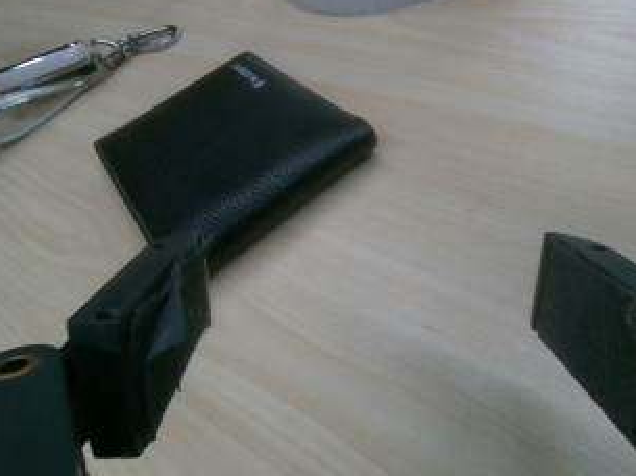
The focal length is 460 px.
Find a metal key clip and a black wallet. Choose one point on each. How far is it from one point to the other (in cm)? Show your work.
Metal key clip: at (38, 84), depth: about 28.1 cm
Black wallet: at (226, 157), depth: about 19.4 cm
Offset across the image: about 15.0 cm
Depth offset = 28.1 - 19.4 = 8.7 cm
Distance = sqrt(offset across the image^2 + depth offset^2) = sqrt(15.0^2 + 8.7^2) = 17.3 cm
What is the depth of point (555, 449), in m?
0.12
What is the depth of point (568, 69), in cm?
19.7
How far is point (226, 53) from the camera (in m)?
0.27
